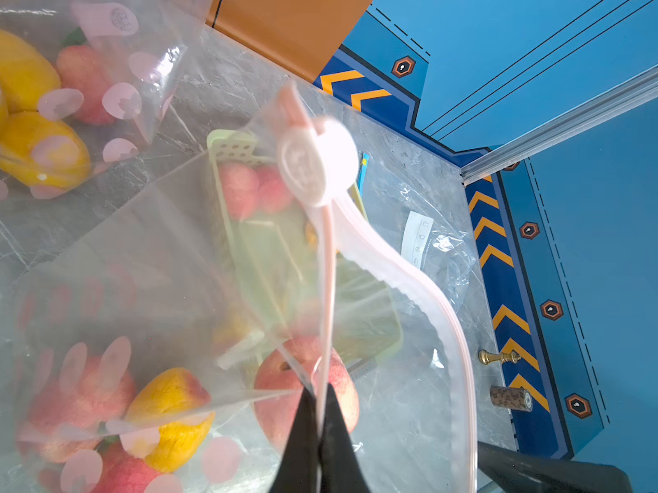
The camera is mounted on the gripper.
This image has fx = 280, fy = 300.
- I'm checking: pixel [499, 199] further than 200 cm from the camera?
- No
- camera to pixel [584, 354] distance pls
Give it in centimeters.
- 64.6 cm
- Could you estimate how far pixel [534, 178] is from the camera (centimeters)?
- 77.3 cm
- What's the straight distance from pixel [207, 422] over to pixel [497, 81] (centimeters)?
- 76.3 cm
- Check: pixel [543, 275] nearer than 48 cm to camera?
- No
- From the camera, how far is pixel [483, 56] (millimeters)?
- 548 mm
